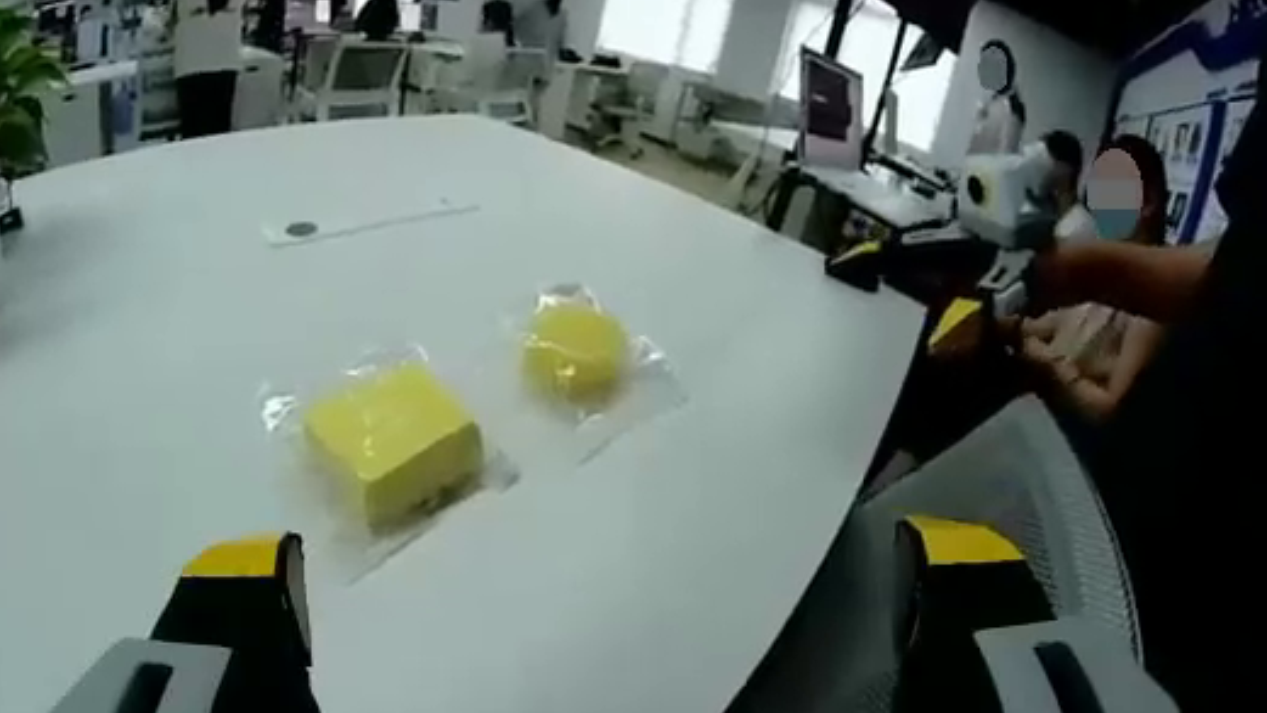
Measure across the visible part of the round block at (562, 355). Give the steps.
True size: about 7.4 cm
Edges: (526, 355), (626, 355)
Size in pixels = 626 - 526 = 100 px
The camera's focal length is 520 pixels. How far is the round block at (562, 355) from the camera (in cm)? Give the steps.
Depth = focal length * true size / size in pixels = 520 * 7.4 / 100 = 38.5 cm
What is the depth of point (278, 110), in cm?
243.5
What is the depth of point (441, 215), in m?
0.638
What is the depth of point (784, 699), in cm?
20.4
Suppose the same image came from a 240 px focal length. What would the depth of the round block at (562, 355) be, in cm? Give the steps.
Depth = focal length * true size / size in pixels = 240 * 7.4 / 100 = 17.8 cm
